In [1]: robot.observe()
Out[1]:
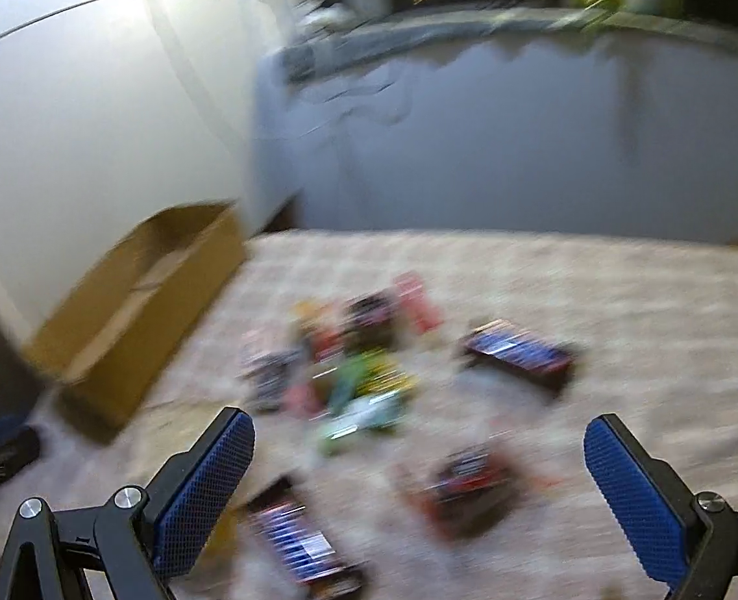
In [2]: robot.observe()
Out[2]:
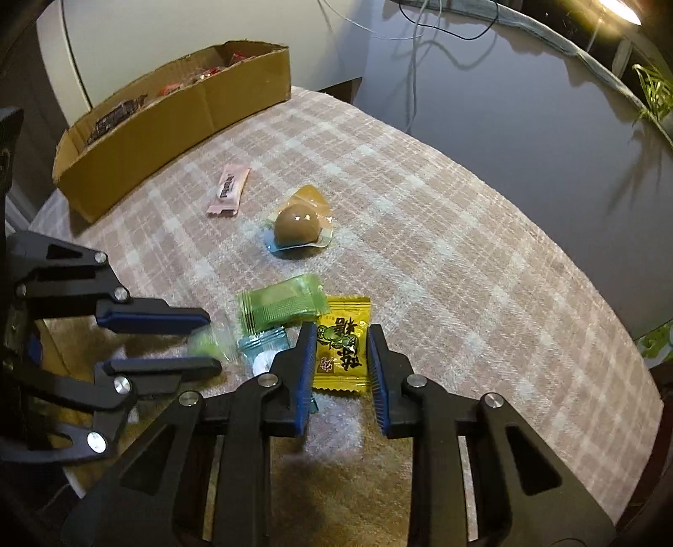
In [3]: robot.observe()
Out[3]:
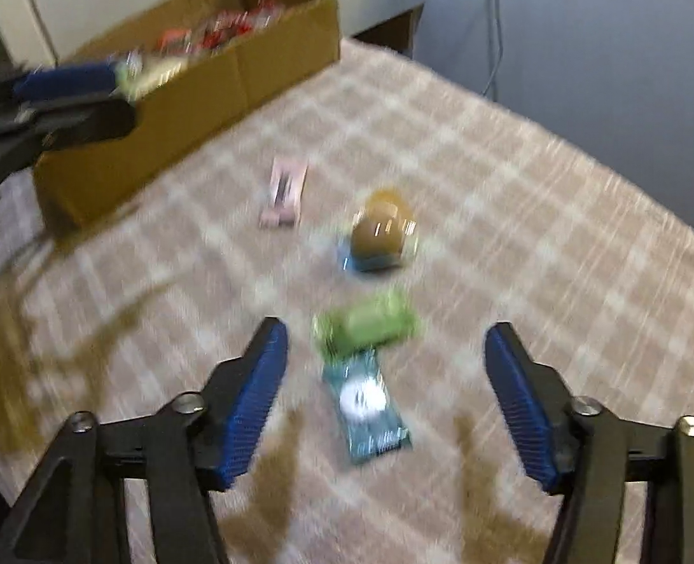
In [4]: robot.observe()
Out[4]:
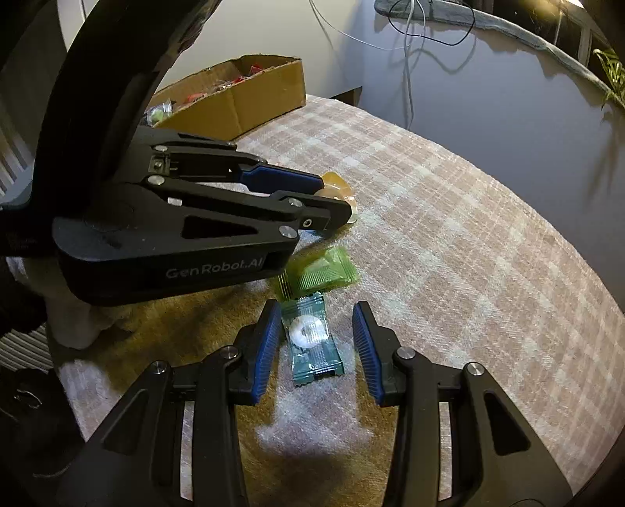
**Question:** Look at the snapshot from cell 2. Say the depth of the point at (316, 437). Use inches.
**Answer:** The point at (316, 437) is at a depth of 4.0 in.

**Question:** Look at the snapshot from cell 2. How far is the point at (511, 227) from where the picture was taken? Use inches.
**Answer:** The point at (511, 227) sits 6.7 in from the camera.

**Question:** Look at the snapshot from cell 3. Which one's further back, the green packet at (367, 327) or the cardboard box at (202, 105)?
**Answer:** Of the green packet at (367, 327) and the cardboard box at (202, 105), the one farther from the camera is the cardboard box.

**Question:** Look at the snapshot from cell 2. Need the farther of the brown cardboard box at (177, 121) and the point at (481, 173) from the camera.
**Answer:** Comparing the brown cardboard box at (177, 121) with the point at (481, 173), the object at greater depth is the point at (481, 173).

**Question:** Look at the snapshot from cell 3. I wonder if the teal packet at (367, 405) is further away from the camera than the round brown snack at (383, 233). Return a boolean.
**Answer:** false

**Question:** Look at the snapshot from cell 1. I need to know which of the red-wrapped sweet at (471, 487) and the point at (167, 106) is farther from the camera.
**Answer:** Checking the red-wrapped sweet at (471, 487) against the point at (167, 106), the farther from the camera turns out to be the point at (167, 106).

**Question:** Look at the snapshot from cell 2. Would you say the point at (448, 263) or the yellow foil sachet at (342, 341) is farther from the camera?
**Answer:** Of the point at (448, 263) and the yellow foil sachet at (342, 341), the camera is farther from the point at (448, 263).

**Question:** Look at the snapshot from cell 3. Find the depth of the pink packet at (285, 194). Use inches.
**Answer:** The depth of the pink packet at (285, 194) is 8.7 in.

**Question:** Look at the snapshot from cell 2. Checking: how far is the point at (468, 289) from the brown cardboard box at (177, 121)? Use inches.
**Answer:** As the crow flies, the point at (468, 289) to the brown cardboard box at (177, 121) is 10.1 in.

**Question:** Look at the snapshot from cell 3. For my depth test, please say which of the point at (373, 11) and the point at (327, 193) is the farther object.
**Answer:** Checking the point at (373, 11) against the point at (327, 193), the farther from the camera turns out to be the point at (373, 11).

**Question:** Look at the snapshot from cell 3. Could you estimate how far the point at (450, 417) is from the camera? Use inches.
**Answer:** The range from the camera to the point at (450, 417) is 6.3 in.

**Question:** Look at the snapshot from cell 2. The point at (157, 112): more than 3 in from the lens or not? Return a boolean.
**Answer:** true

